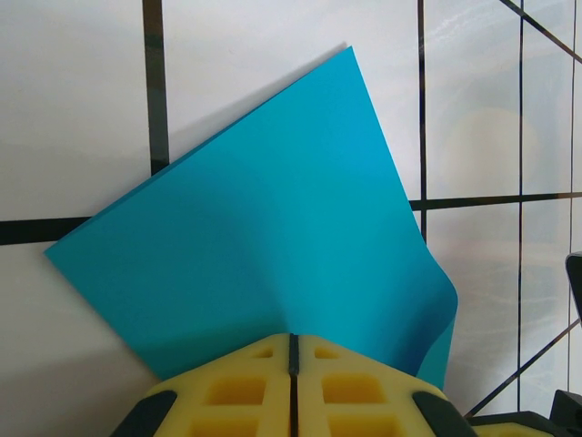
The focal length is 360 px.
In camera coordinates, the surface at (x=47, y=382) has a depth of 6 centimetres.
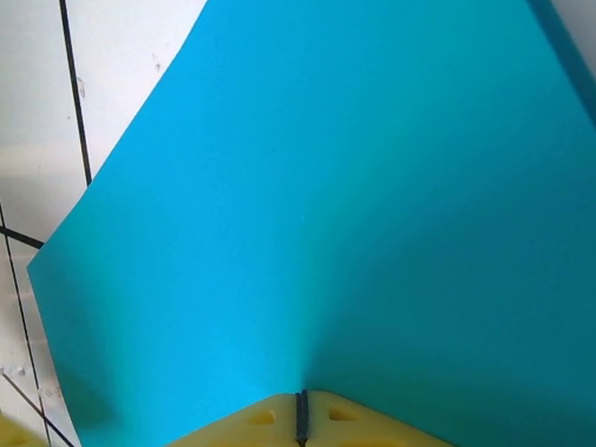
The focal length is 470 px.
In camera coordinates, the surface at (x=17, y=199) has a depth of 19 centimetres.
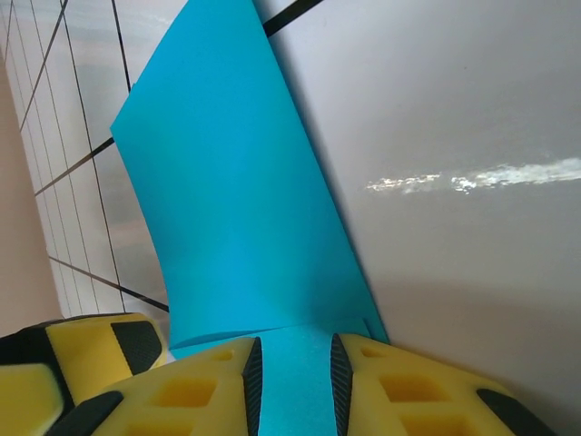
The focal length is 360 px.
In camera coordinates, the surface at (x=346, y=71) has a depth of 8 centimetres.
